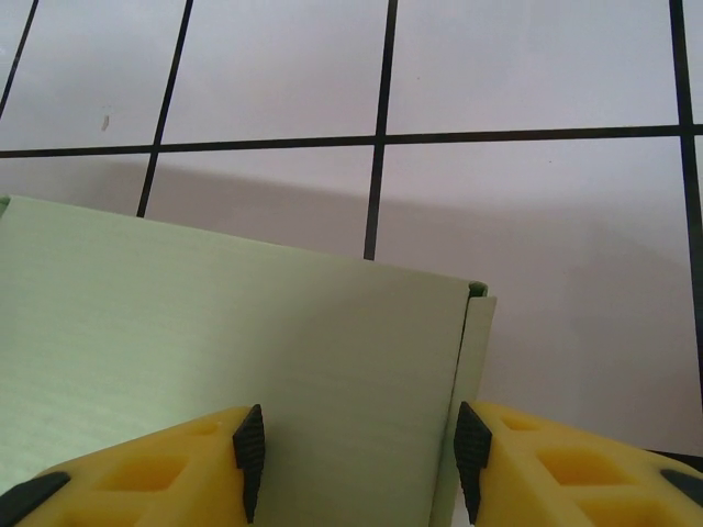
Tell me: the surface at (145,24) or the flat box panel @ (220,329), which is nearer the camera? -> The flat box panel @ (220,329), it seems.
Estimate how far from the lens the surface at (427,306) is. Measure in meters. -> The surface at (427,306) sits about 0.101 m away.
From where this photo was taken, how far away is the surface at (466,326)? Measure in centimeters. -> Somewhere near 9.9 cm.
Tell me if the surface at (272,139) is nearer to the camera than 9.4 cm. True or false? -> false
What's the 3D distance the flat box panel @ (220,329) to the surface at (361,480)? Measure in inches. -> Approximately 1.9 in.
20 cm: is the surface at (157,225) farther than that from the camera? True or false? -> false
